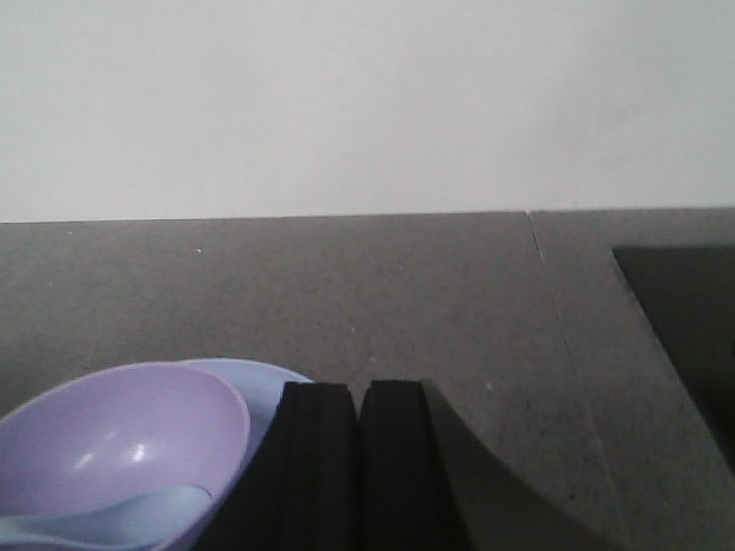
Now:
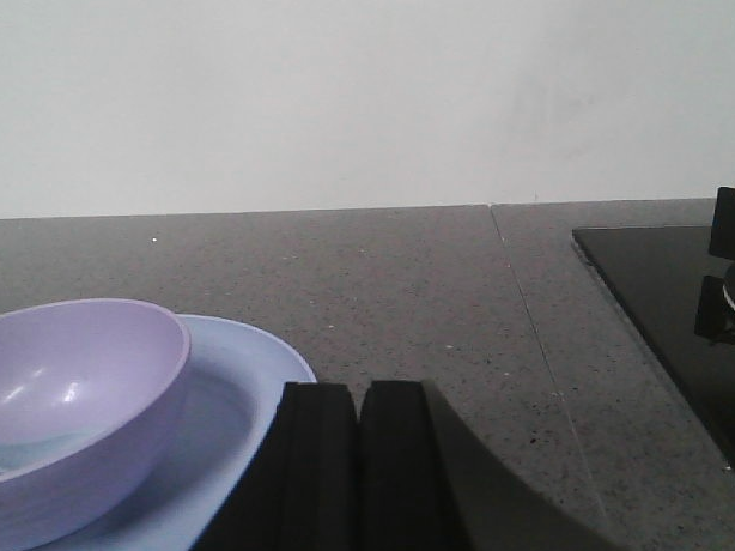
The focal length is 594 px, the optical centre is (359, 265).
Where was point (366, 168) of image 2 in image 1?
[404, 174]
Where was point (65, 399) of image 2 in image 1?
[137, 460]
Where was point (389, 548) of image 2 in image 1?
on the gripper
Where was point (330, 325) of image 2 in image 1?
[374, 362]
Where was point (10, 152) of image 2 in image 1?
[56, 158]
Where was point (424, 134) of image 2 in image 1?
[463, 141]
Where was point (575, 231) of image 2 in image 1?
[615, 250]
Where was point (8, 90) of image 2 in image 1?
[52, 98]
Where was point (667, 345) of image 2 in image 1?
[705, 399]
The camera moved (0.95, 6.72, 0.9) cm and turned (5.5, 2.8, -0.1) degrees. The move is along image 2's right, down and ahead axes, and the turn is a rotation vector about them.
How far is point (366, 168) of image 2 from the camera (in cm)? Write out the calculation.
Match in image 1: (404, 174)
Lens distortion: small
With the camera's turn undone = (404, 174) rotated by (-5.5, -2.8, 0.1) degrees = (375, 232)
Disparity in y = 232 - 168 = 64 px
Pixels from centre = 232 - 265 = -33 px
Depth = (focal length × move down - pixels from centre × move ahead) / disparity = (594 × 6.72 - (-33) × 0.9) / 64 = (3991.68 - (-29.7)) / 64 = 4021.38 / 64 = 62.8 cm
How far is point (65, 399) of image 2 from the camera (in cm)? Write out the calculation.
Match in image 1: (137, 460)
Lens distortion: small
With the camera's turn undone = (137, 460) rotated by (-5.5, -2.8, 0.1) degrees = (94, 530)
Disparity in y = 530 - 399 = 131 px
Pixels from centre = 530 - 265 = 265 px
Depth = (focal length × move down - pixels from centre × move ahead) / disparity = (594 × 6.72 - 265 × 0.9) / 131 = (3991.68 - 238.5) / 131 = 3753.18 / 131 = 28.7 cm
